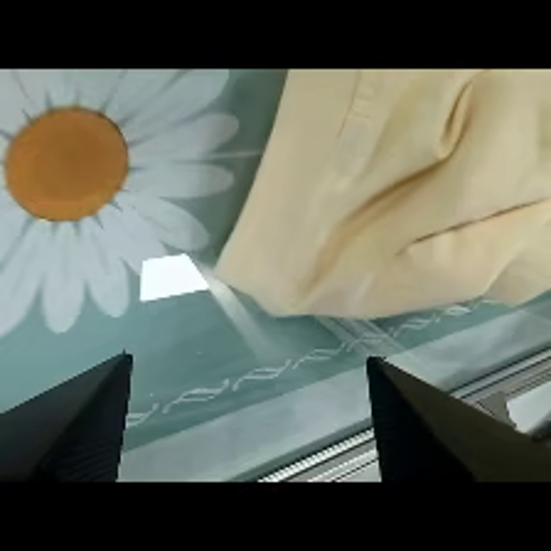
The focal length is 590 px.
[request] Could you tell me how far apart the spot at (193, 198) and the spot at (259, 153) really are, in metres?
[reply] That's roughly 0.033 metres.
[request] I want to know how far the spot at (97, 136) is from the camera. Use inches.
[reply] 7.8 inches, roughly.
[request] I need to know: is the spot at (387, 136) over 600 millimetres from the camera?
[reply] No.
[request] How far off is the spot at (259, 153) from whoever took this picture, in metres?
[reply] Its depth is about 0.238 metres.
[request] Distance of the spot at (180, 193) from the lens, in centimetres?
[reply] It's 22.6 centimetres away.
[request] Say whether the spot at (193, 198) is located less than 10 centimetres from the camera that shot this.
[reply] No.
